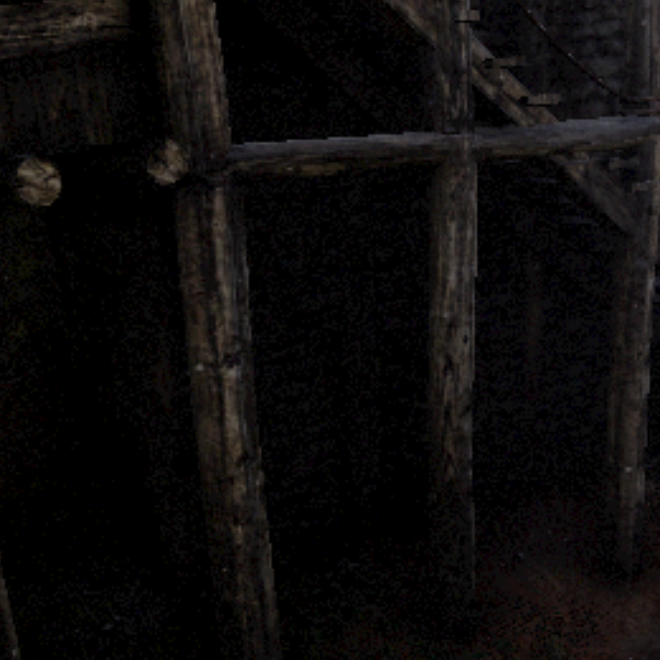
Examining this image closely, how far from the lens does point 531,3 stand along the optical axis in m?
10.3

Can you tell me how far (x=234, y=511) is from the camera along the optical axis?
7.06 m

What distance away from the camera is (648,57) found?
850 centimetres

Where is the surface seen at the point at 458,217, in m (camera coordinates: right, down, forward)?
(1.16, -0.93, 7.74)

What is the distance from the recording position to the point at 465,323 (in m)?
7.91

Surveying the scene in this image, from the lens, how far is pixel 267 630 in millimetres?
7325

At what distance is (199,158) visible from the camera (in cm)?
662

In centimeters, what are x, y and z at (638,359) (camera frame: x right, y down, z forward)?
(336, 41, 901)

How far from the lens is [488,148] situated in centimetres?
779

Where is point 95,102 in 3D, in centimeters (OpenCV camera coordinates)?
(-177, -161, 653)

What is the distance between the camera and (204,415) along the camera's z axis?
6967 millimetres

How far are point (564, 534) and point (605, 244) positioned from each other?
3823 mm

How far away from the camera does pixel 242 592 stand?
7.18 metres
